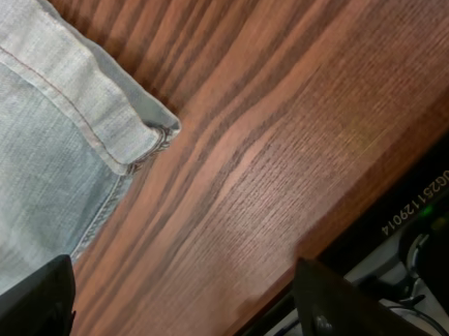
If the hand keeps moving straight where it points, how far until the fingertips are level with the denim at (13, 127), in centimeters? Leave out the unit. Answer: 7.9
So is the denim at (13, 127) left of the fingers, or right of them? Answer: left
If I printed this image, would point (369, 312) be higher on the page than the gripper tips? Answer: no
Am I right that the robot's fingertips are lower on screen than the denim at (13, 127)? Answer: yes
